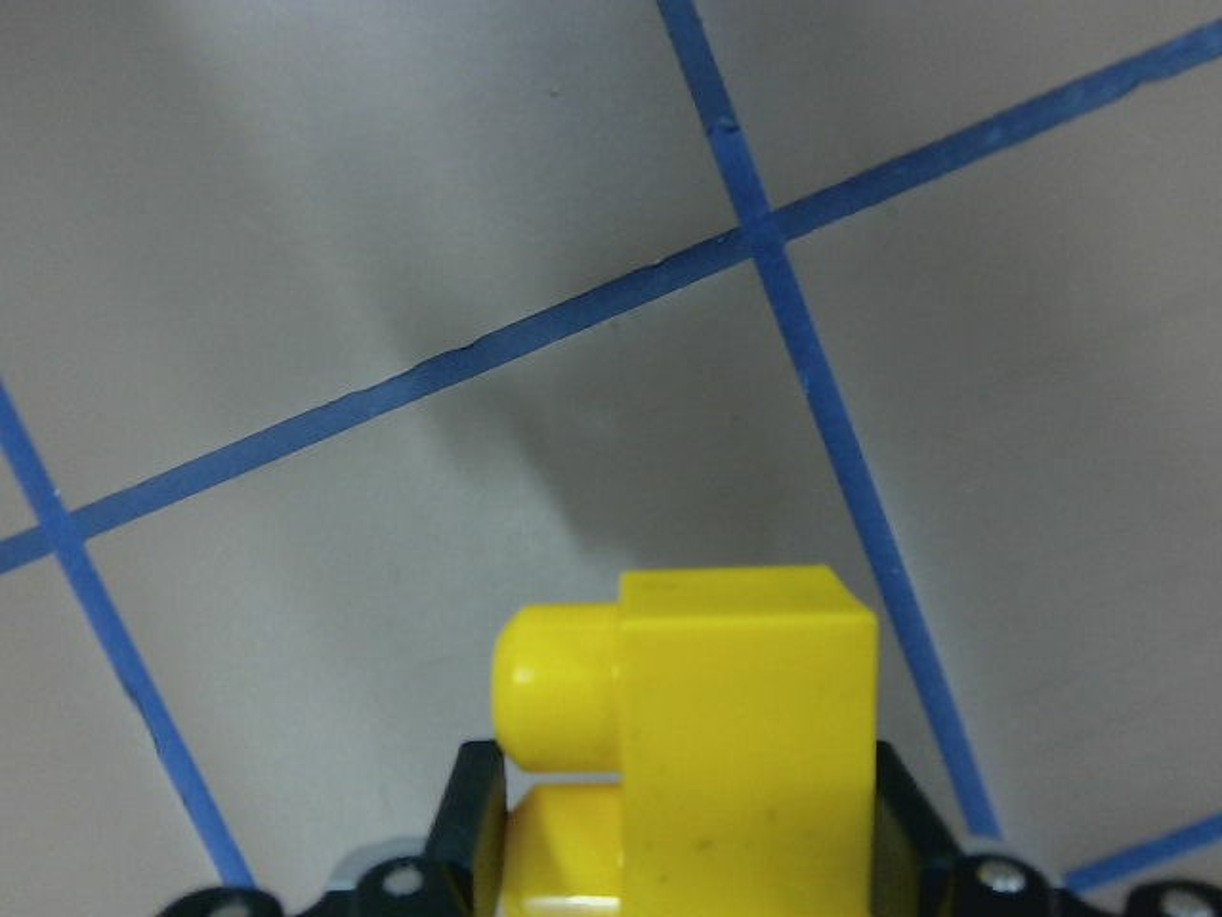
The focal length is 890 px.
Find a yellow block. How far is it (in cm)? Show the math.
Location: (718, 686)
Endpoints: (501, 742), (873, 742)
Apparent size = 873 - 501 = 372 px
True size ≈ 5.7 cm
Distance from the camera = focal length · true size / apparent size = 890 · 5.7 / 372 = 13.6 cm
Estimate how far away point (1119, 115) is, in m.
0.26
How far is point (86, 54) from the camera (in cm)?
25.8
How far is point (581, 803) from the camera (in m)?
0.14
